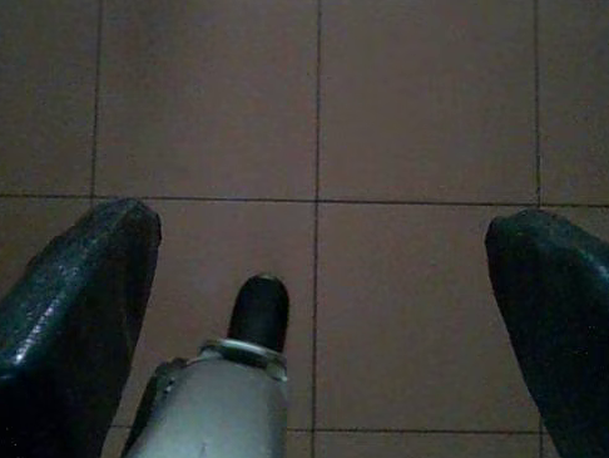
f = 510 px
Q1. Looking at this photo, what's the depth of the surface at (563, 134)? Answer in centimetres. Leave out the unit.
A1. 70.5

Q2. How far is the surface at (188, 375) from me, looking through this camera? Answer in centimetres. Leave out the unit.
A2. 27.0

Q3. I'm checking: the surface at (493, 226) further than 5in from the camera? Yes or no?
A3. no

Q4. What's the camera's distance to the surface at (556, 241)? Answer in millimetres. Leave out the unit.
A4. 82

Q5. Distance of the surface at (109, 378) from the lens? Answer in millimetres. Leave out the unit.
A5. 77

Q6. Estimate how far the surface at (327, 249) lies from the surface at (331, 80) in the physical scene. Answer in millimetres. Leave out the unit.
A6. 226

